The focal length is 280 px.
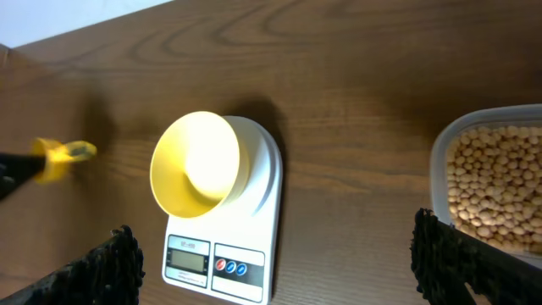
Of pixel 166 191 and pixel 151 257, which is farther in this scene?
pixel 151 257

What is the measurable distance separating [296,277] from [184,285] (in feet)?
0.472

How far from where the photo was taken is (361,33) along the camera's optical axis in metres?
0.350

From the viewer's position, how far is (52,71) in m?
0.642

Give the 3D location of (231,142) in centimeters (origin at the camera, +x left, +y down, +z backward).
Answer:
(4.3, -1.0, -32.4)

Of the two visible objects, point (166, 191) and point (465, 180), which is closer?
point (465, 180)

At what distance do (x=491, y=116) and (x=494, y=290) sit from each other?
20.1cm

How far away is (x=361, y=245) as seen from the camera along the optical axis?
28.8 cm

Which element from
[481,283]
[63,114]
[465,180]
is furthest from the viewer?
[63,114]

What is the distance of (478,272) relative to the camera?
0.217 feet

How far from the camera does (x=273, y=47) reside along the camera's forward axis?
0.400 m

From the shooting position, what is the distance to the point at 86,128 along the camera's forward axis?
0.530m

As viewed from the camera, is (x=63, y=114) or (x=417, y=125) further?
(x=63, y=114)

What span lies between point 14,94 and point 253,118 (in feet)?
2.288

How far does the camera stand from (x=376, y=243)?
28.2 centimetres

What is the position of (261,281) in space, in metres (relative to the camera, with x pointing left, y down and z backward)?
(0.008, 0.143, -0.301)

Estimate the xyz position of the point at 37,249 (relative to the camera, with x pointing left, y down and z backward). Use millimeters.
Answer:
(420, 179, -495)

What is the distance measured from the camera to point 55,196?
0.513 m

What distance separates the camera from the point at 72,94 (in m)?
0.582

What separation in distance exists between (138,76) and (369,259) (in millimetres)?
482

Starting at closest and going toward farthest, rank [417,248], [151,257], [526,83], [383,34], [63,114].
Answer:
[417,248]
[526,83]
[383,34]
[151,257]
[63,114]

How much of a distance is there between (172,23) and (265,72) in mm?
243

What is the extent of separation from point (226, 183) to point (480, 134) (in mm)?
249
